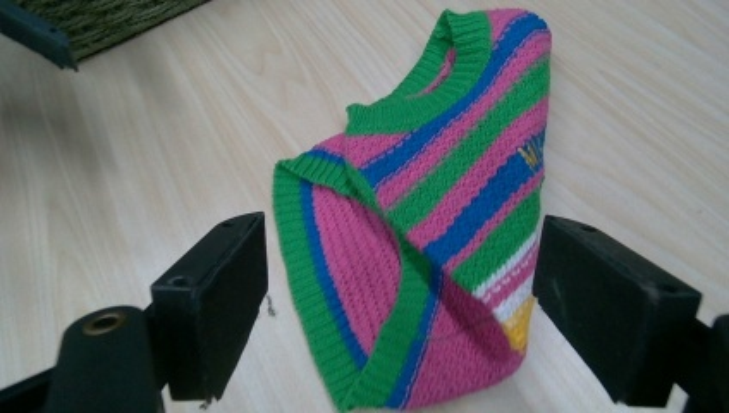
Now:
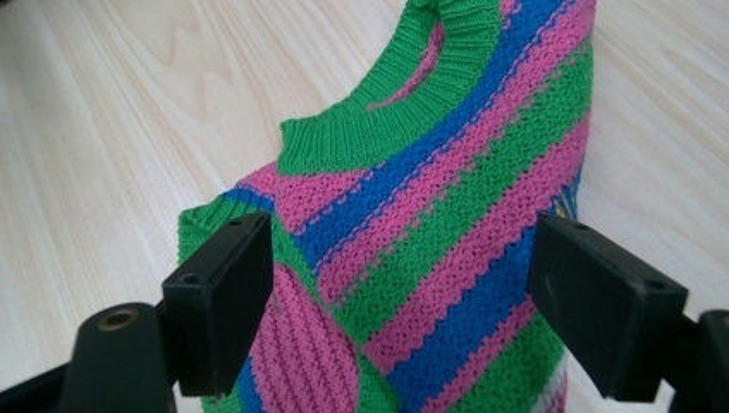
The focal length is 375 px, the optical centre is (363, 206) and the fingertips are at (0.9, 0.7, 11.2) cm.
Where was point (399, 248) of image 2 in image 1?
[429, 178]
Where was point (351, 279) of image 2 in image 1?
[398, 195]
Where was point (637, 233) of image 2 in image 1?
[585, 178]
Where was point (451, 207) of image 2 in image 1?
[463, 151]
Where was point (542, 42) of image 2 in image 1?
[517, 55]
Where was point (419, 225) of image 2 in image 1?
[442, 164]
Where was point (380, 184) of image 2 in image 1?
[416, 141]
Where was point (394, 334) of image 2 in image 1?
[427, 227]
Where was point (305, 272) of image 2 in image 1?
[368, 190]
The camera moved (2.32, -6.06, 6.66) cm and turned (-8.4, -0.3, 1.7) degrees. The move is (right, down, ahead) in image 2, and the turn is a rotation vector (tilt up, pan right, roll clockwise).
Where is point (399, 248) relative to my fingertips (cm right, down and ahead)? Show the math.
Same point in image 1: (429, 178)
Lens distortion: small
Corrected for the turn = (429, 178) rotated by (8.4, 0.3, -1.7) degrees = (431, 120)
Disparity in y = 120 - 248 = -128 px
Pixels from centre = 120 - 206 = -86 px
Depth = (focal length * move down - pixels from centre * move ahead) / disparity = (375 * (-6.06) - (-86) * 6.66) / (-128) = (-2272.5 - (-572.76)) / (-128) = -1699.74 / (-128) = 13.3 cm
Right of the camera = (x - centre x) * depth / focal length = (399 - 363) * 13.3 / 375 = 1.3 cm
Down from the camera = (y - centre y) * depth / focal length = (248 - 206) * 13.3 / 375 = 1.5 cm
Offset = (right, down, depth) - fingertips = (1.3, 1.5, 13.3) - (0.9, 0.7, 11.2) = (0.4, 0.8, 2.1) cm
Between the fingers? no
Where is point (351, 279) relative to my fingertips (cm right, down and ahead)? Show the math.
Same point in image 1: (398, 195)
Lens distortion: small
Corrected for the turn = (398, 195) rotated by (8.4, 0.3, -1.7) degrees = (399, 138)
Disparity in y = 138 - 279 = -141 px
Pixels from centre = 138 - 206 = -68 px
Depth = (focal length * move down - pixels from centre * move ahead) / disparity = (375 * (-6.06) - (-68) * 6.66) / (-141) = (-2272.5 - (-452.88)) / (-141) = -1819.62 / (-141) = 12.9 cm
Right of the camera = (x - centre x) * depth / focal length = (351 - 363) * 12.9 / 375 = -0.4 cm
Down from the camera = (y - centre y) * depth / focal length = (279 - 206) * 12.9 / 375 = 2.5 cm
Offset = (right, down, depth) - fingertips = (-0.4, 2.5, 12.9) - (0.9, 0.7, 11.2) = (-1.3, 1.8, 1.7) cm
Between the fingers? no
